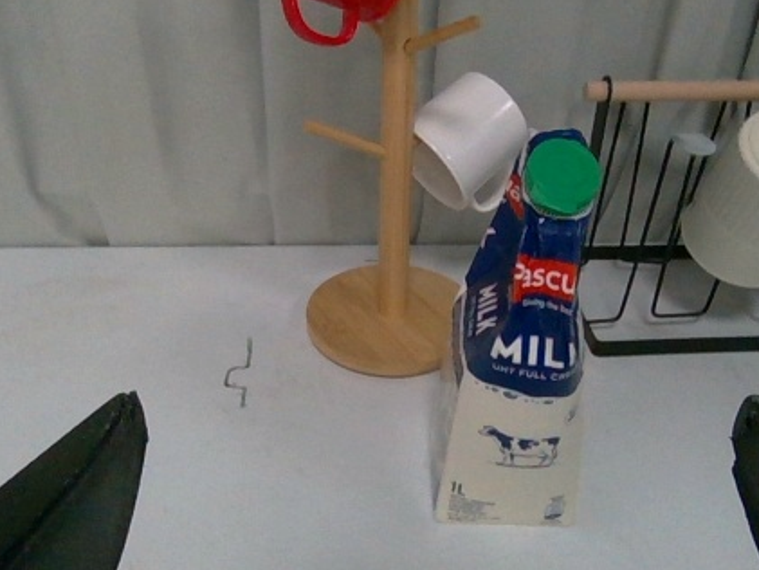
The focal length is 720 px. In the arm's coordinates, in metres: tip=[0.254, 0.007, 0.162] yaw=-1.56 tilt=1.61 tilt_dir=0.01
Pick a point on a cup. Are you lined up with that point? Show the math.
Cup: pixel (471, 130)
Spot straight below the gripper: below the image
Offset right in the image ≈ 0.066 m
Offset up in the image ≈ 0.359 m
Image right, in the arm's axes = (cos(yaw), sin(yaw)) = (cos(-1.56), sin(-1.56)) = (0.011, -1.000)
Image up, in the arm's axes = (-sin(yaw), cos(yaw)) = (1.000, 0.011)
Move = offset right × image right + offset up × image up = 0.066 × (0.011, -1.000) + 0.359 × (1.000, 0.011) = (0.360, -0.062) m
Goal = tip + move = (0.254, 0.007) + (0.360, -0.062) = (0.614, -0.055) m
Distance to move = √(0.360² + (-0.062)²) = 0.365 m
Lined up (within 0.02 m)? 0.365 ≥ 0.02, so no
